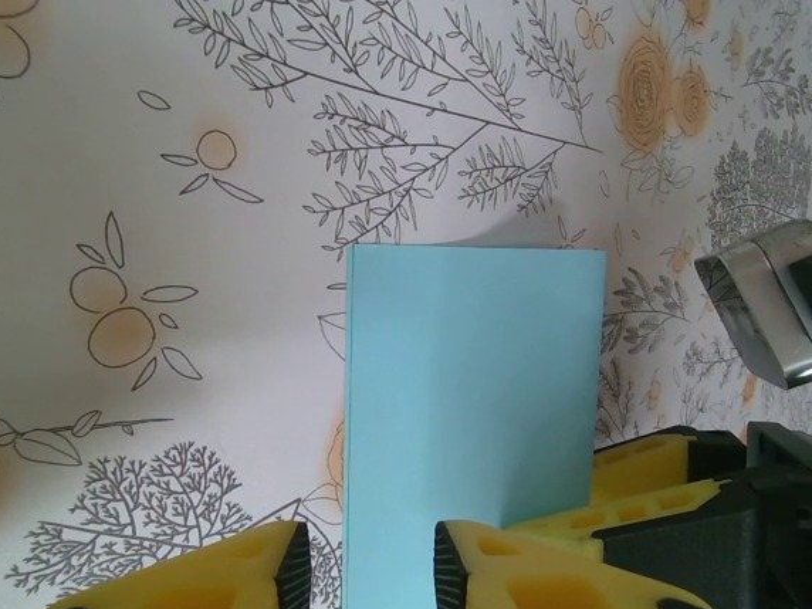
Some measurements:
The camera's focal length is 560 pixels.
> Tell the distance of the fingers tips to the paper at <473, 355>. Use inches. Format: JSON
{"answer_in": 3.3}
